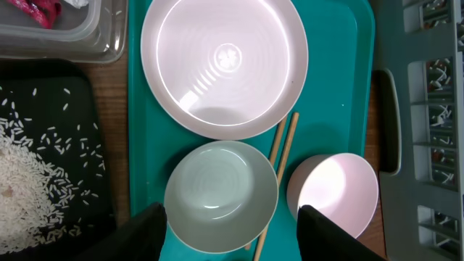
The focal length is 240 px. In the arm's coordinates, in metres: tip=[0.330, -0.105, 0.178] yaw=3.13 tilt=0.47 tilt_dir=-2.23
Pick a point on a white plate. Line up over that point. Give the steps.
White plate: pixel (225, 47)
Where the gripper would land: (185, 146)
Error right in the picture ≈ 0.045 m
Error up in the picture ≈ 0.113 m
Picture right, in the arm's axes = (cos(yaw), sin(yaw)) = (cos(3.13), sin(3.13)) = (-1.000, 0.012)
Picture up, in the arm's axes = (-sin(yaw), cos(yaw)) = (-0.012, -1.000)
Move = error right × picture right + error up × picture up = 0.045 × (-1.000, 0.012) + 0.113 × (-0.012, -1.000) = (-0.046, -0.112) m
Target = tip + move = (0.330, -0.105) + (-0.046, -0.112) = (0.284, -0.217) m
Length of the move = √((-0.046)² + (-0.112)²) = 0.121 m
Lined up before the move (within 0.02 m)? 0.121 ≥ 0.02, so no
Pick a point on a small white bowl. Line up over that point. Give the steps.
Small white bowl: pixel (332, 184)
Where the gripper would land: (185, 146)
Error right in the picture ≈ 0.204 m
Error up in the picture ≈ -0.062 m
Picture right, in the arm's axes = (cos(yaw), sin(yaw)) = (cos(3.13), sin(3.13)) = (-1.000, 0.012)
Picture up, in the arm's axes = (-sin(yaw), cos(yaw)) = (-0.012, -1.000)
Move = error right × picture right + error up × picture up = 0.204 × (-1.000, 0.012) + (-0.062) × (-0.012, -1.000) = (-0.203, 0.064) m
Target = tip + move = (0.330, -0.105) + (-0.203, 0.064) = (0.127, -0.041) m
Length of the move = √((-0.203)² + 0.064²) = 0.213 m
Lined up before the move (within 0.02 m)? 0.213 ≥ 0.02, so no
